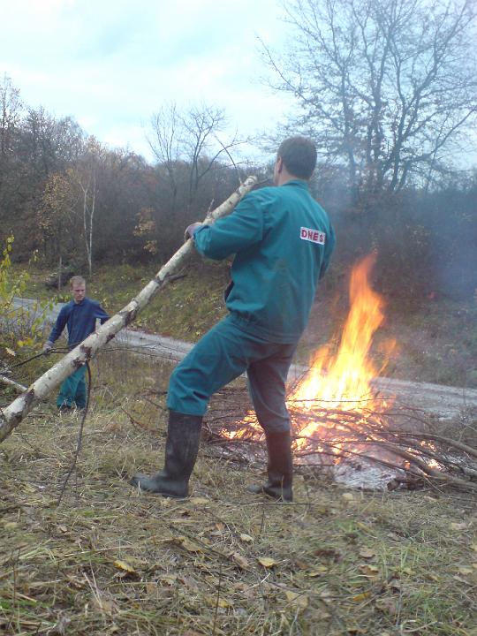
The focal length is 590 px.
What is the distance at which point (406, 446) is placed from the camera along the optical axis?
15.3ft

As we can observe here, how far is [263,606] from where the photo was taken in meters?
2.29

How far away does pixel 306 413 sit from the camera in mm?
5117

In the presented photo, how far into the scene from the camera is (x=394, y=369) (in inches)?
471

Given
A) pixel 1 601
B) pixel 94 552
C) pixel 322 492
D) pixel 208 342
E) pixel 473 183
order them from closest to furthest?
pixel 1 601
pixel 94 552
pixel 208 342
pixel 322 492
pixel 473 183

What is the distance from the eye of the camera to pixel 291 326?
338 centimetres

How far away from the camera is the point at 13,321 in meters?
8.21

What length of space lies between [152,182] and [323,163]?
11.5m

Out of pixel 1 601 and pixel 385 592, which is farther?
pixel 385 592

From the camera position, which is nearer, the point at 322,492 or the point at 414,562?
the point at 414,562

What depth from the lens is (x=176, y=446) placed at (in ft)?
10.8

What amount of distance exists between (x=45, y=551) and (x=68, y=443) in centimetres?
181

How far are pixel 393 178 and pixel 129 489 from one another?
1497cm

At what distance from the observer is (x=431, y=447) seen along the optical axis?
195 inches

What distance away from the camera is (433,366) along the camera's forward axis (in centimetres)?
1196

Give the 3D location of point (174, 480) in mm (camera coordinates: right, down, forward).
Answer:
(-361, 913, 3318)

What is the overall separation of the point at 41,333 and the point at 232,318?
17.5ft

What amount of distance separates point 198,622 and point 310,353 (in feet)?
38.6

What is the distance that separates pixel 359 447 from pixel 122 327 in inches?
88.2

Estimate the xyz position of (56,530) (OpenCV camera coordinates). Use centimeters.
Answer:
(-80, 94, 260)

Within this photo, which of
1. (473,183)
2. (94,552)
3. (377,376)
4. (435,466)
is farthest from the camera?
(473,183)

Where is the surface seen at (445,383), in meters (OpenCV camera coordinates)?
(3.93, 1.25, 11.19)

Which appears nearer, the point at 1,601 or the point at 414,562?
the point at 1,601
